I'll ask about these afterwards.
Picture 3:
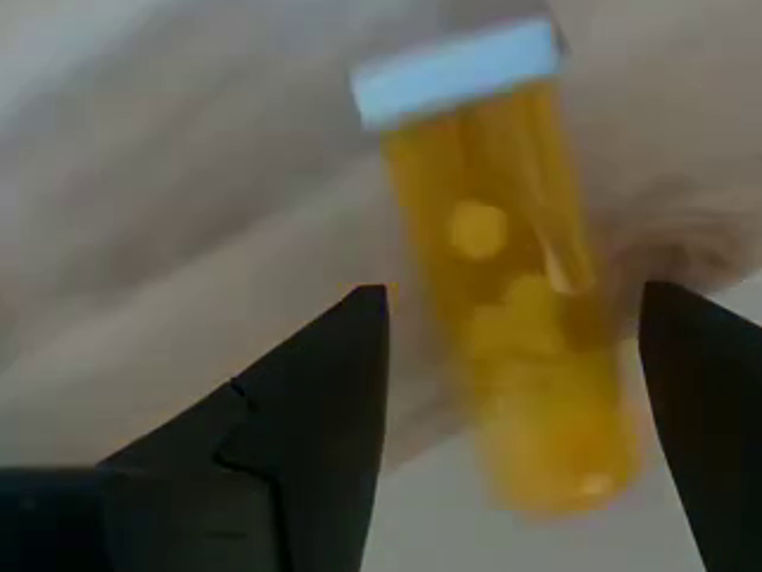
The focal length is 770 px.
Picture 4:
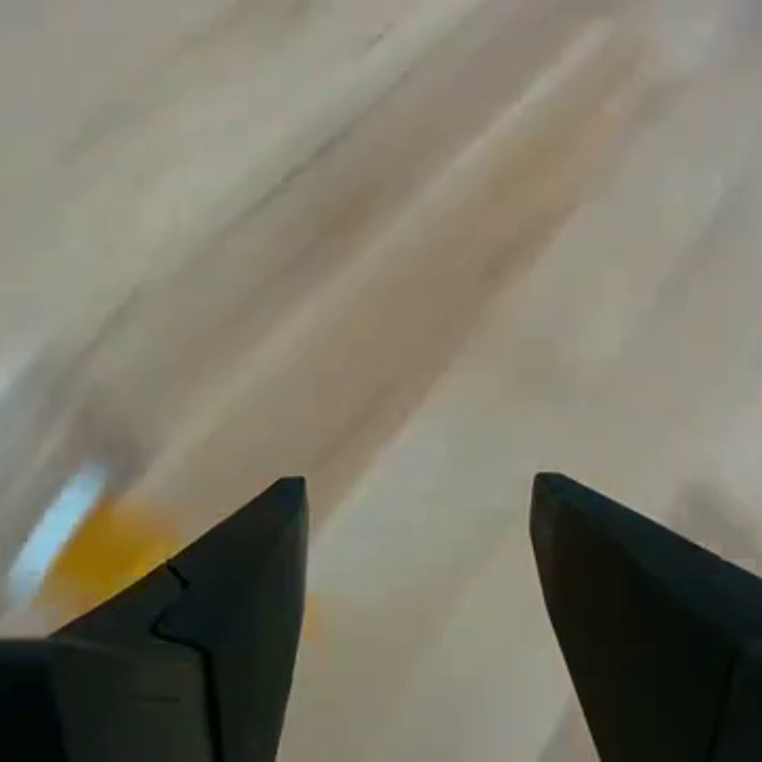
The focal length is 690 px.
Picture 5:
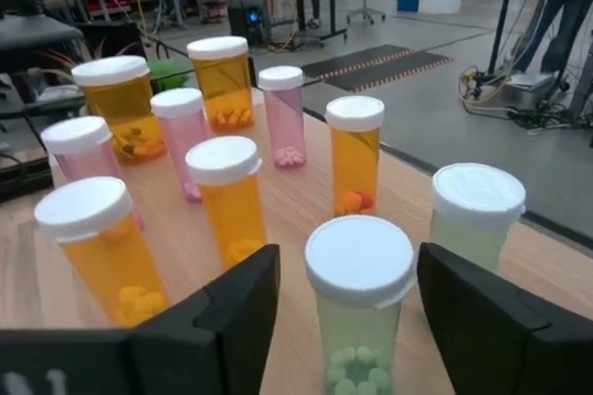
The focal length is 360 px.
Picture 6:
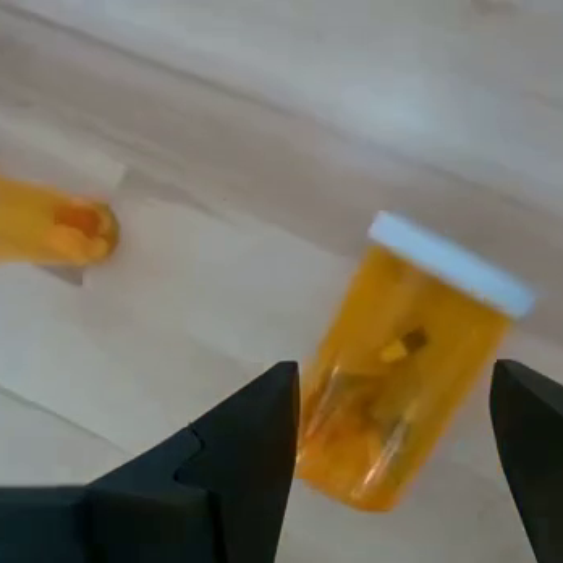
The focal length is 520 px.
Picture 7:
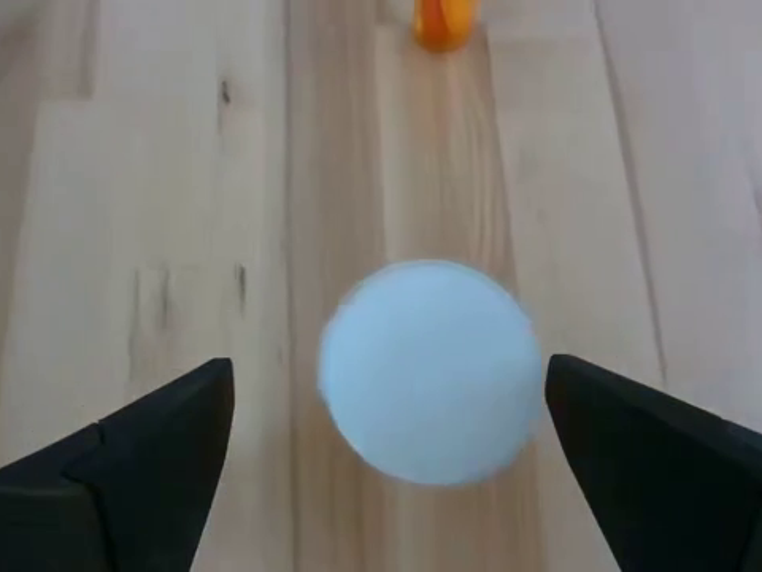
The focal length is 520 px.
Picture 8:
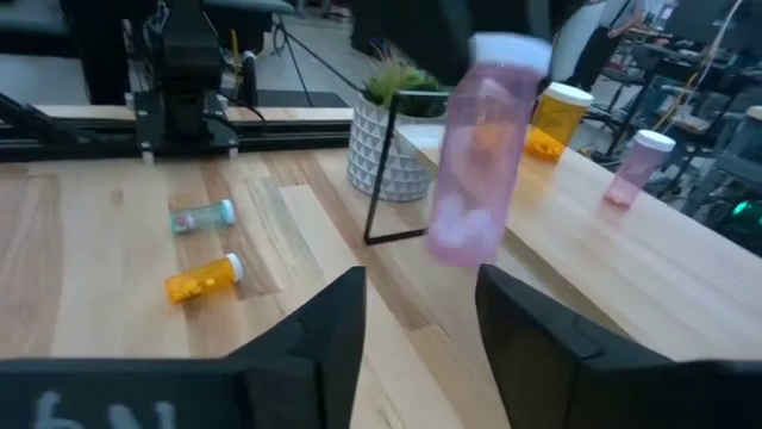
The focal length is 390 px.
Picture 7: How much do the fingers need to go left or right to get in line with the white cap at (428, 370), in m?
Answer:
Right: 0.007 meters.
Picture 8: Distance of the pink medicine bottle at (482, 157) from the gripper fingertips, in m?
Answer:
About 0.038 meters.
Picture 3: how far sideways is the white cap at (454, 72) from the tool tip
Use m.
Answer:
Left: 0.009 meters.
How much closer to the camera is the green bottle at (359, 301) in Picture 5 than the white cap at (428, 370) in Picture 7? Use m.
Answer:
0.023 meters.
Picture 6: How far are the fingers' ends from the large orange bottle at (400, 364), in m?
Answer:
About 0.028 meters.
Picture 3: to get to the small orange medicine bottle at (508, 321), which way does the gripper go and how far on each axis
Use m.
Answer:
Left: 0.001 meters / down: 0.002 meters / forward: 0.003 meters.
